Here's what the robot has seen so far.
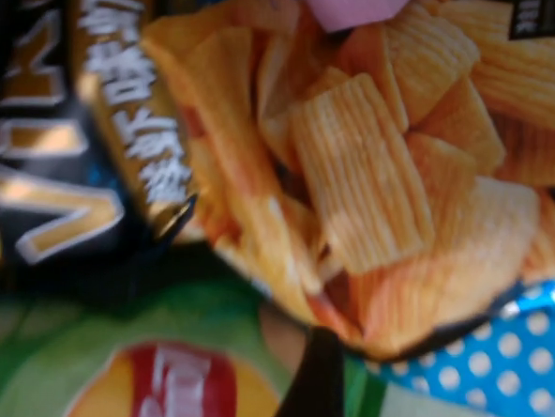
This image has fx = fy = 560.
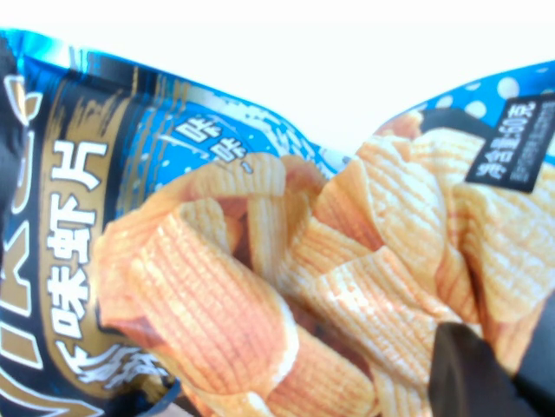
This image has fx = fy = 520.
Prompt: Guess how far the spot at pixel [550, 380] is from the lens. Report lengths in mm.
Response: 95 mm

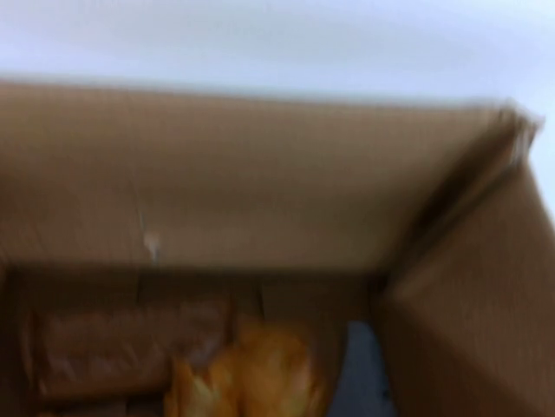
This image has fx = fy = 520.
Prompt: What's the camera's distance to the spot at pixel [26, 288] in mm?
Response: 323 mm

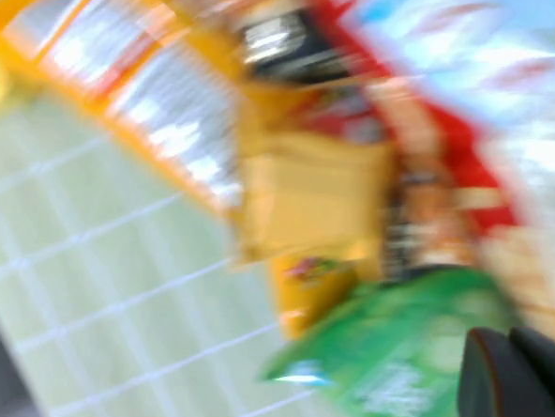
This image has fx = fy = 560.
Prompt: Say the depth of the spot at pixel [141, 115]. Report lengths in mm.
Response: 254 mm

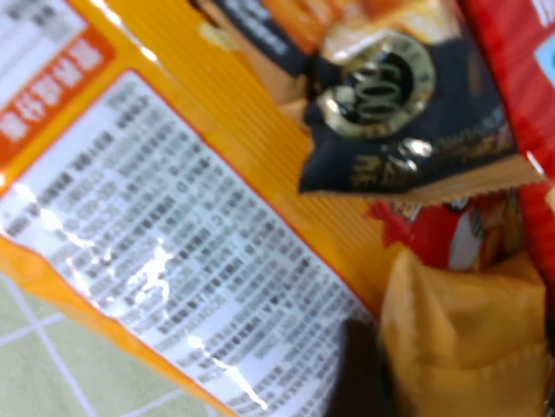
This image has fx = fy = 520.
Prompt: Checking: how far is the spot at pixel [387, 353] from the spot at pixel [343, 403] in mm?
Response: 27 mm

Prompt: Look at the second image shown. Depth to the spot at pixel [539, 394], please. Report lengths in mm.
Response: 97 mm

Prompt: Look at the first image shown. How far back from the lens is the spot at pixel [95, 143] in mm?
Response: 165 mm

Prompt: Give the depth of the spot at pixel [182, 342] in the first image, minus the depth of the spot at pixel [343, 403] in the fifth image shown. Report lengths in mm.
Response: 85 mm

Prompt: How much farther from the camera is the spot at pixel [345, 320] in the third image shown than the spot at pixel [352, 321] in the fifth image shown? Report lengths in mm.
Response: 251 mm

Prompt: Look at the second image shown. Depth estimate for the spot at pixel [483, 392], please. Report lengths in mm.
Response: 85 mm

